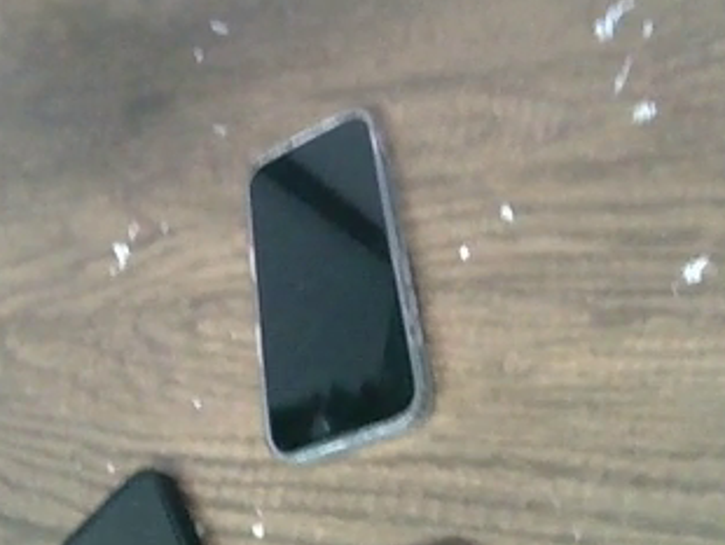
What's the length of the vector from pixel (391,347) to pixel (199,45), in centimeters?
24.5 centimeters
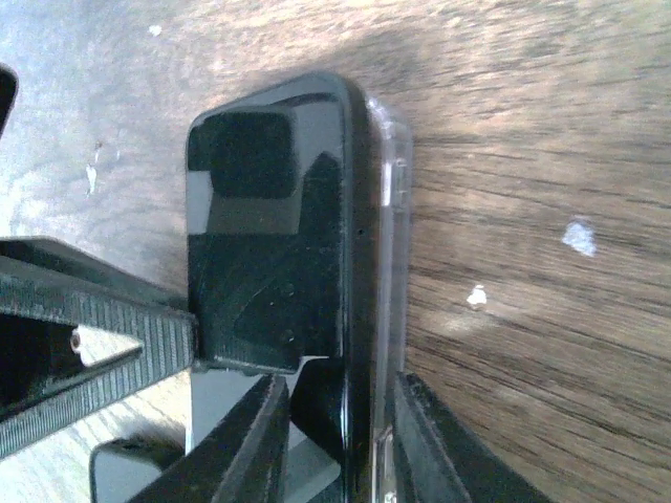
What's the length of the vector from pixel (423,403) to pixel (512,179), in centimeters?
4.9 centimeters
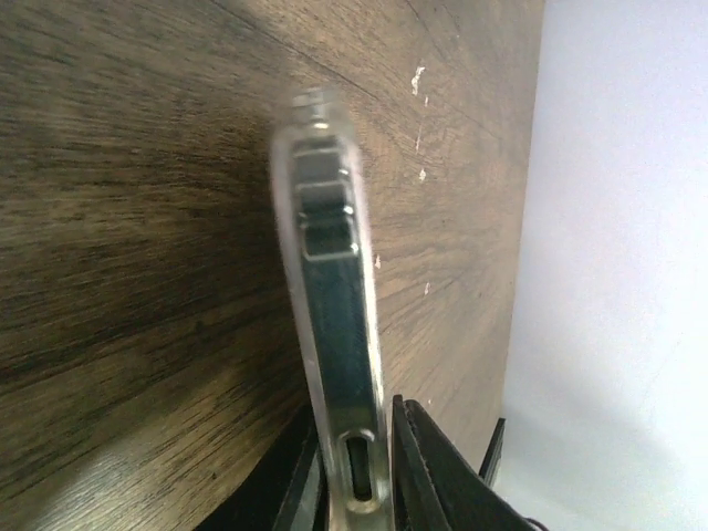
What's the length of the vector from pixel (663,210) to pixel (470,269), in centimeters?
43.9 centimeters
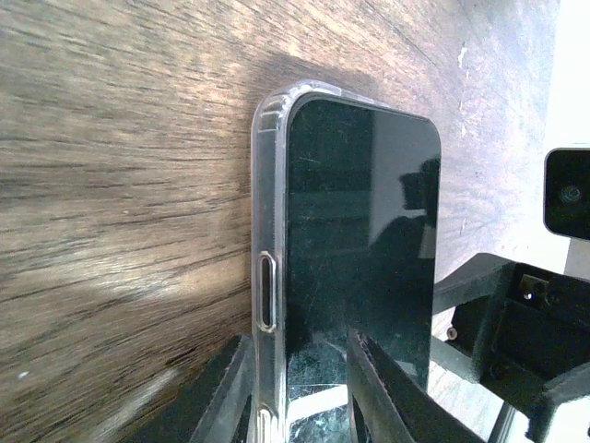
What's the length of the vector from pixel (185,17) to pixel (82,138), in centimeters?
3.4 centimeters
